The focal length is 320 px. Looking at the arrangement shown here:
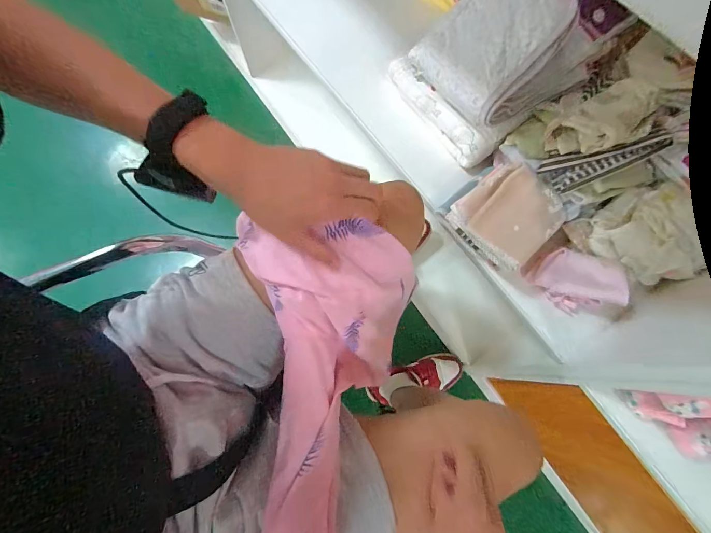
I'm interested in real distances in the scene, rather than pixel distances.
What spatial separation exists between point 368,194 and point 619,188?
389 millimetres

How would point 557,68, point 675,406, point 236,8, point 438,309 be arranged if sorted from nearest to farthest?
point 675,406 < point 557,68 < point 438,309 < point 236,8

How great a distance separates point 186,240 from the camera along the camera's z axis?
0.423 metres

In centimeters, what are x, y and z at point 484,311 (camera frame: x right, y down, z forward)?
(32.5, 11.6, 81.7)

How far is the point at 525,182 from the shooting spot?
46.1cm

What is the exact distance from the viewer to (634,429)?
51.0 centimetres

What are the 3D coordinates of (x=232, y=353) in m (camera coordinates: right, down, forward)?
(-0.152, 0.107, 0.397)

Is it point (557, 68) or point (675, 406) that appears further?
point (557, 68)

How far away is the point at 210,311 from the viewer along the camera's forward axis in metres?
0.370

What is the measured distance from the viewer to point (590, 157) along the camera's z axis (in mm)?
448

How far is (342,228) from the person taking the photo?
14.25 inches

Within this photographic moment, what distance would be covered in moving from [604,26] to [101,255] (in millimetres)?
849

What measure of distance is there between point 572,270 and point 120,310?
0.632 m

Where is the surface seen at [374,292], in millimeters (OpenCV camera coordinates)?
(23, 31, 384)

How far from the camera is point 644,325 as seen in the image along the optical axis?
1.454 ft

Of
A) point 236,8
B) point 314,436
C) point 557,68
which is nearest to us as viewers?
point 314,436

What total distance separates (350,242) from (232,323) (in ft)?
0.548

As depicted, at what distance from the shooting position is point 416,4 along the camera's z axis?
87.8 centimetres

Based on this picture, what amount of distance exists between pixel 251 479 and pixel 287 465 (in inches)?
2.31

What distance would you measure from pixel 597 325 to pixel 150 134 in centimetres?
60.0

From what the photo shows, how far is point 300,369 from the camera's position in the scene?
356 millimetres

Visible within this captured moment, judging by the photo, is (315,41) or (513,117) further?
(315,41)

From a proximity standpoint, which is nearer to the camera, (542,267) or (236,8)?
(542,267)
